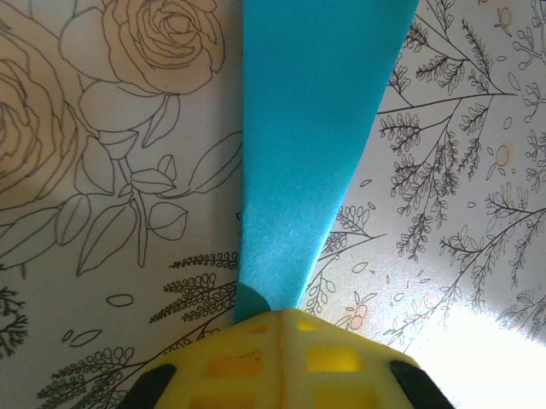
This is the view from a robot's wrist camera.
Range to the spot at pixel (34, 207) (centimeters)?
About 6.5 centimeters.
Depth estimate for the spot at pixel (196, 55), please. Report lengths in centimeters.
I'd say 7.7 centimeters.
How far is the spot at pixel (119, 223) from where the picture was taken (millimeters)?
Roughly 73 millimeters.
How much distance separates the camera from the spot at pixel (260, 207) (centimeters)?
Roughly 8.5 centimeters.
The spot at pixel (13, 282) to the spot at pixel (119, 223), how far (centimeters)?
I'd say 2.2 centimeters.
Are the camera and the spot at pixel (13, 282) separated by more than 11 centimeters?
no
